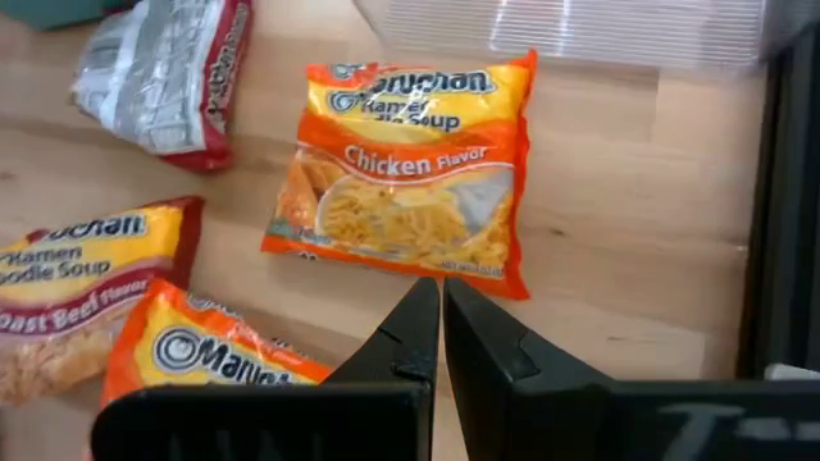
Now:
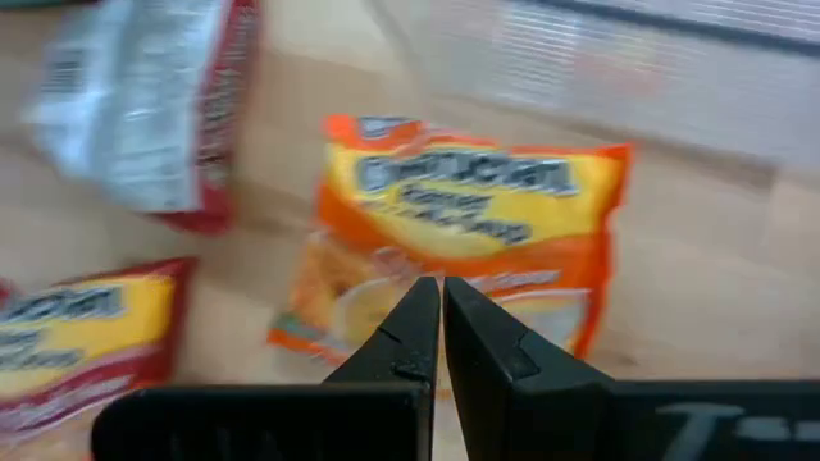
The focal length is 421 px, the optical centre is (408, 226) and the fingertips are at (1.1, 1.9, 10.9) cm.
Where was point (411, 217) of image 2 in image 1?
[371, 121]
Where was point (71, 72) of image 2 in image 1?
[105, 53]
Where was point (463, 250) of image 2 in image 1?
[410, 140]
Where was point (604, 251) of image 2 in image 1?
[520, 133]
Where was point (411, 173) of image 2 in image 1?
[371, 92]
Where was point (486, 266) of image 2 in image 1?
[428, 151]
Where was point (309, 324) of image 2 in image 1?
[295, 226]
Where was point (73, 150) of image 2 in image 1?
[105, 109]
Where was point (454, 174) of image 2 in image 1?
[403, 89]
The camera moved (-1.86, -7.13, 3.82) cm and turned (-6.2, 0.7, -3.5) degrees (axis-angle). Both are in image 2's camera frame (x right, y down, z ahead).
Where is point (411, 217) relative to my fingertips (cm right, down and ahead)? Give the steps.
Match in image 1: (371, 121)
Lens distortion: small
With the camera's turn undone = (371, 121) rotated by (6.2, -0.7, 3.5) degrees = (373, 69)
Shift in y = 69 − 217 = -148 px
Pixels from centre = 69 − 226 = -157 px
Depth = (focal length × move down − pixels from centre × move ahead) / shift = (421 × (-7.13) − (-157) × 3.82) / (-148) = (-3001.73 − (-599.74)) / (-148) = -2401.99 / (-148) = 16.2 cm
Right of the camera = (x − centre x) × depth / focal length = (411 − 408) × 16.2 / 421 = 0.1 cm
Down from the camera = (y − centre y) × depth / focal length = (217 − 226) × 16.2 / 421 = -0.3 cm
Offset = (right, down, depth) − fingertips = (0.1, -0.3, 16.2) − (1.1, 1.9, 10.9) = (-1.0, -2.2, 5.3) cm
Would closing now pinch that exact spot? no
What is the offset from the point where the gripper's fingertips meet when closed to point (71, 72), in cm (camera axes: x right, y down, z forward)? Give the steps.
Match in image 1: (105, 53)
Lens distortion: small
With the camera's turn undone = (105, 53) rotated by (6.2, -0.7, 3.5) degrees = (93, -25)
Shift in y = -25 − 72 = -97 px
Pixels from centre = -25 − 226 = -251 px
Depth = (focal length × move down − pixels from centre × move ahead) / shift = (421 × (-7.13) − (-251) × 3.82) / (-97) = (-3001.73 − (-958.82)) / (-97) = -2042.91 / (-97) = 21.1 cm
Right of the camera ≈ -17.2 cm
Down from the camera ≈ -7.8 cm
Offset = (right, down, depth) − fingertips = (-17.2, -7.8, 21.1) − (1.1, 1.9, 10.9) = (-18.3, -9.7, 10.2) cm
Would closing now pinch that exact spot? no
